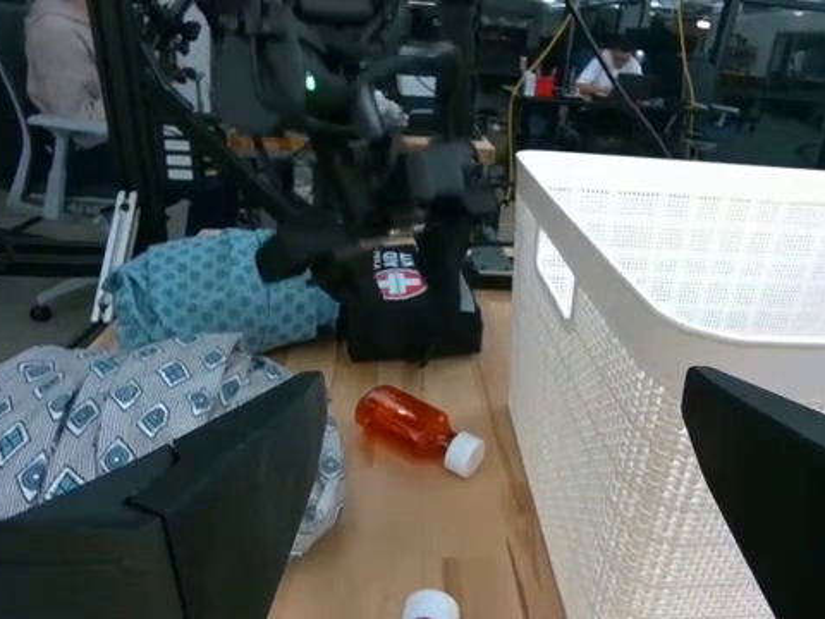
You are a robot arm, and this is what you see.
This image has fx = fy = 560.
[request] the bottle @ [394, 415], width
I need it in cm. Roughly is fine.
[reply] 4 cm
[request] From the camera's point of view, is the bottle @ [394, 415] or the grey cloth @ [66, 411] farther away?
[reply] the bottle
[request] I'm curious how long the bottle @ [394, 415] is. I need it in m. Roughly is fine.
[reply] 0.10 m
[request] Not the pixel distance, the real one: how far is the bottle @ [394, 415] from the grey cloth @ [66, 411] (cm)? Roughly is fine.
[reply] 21 cm
